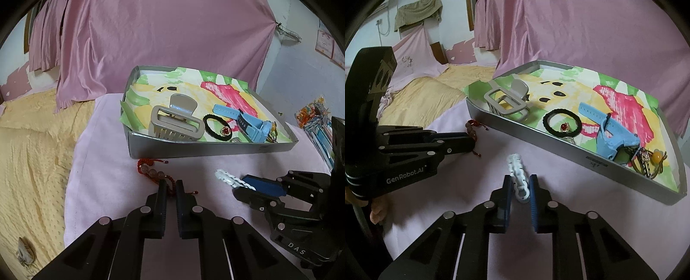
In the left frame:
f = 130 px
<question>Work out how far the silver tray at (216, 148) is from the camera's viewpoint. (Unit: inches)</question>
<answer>5.6 in.</answer>
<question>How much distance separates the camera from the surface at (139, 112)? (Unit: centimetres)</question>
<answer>17.5 cm.</answer>
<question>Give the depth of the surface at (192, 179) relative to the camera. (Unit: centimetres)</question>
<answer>13.6 cm.</answer>
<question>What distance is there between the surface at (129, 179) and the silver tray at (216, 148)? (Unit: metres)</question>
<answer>0.099 m.</answer>
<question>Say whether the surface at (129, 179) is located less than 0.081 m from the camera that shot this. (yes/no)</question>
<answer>No.</answer>
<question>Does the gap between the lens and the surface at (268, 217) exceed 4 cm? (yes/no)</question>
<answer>Yes.</answer>
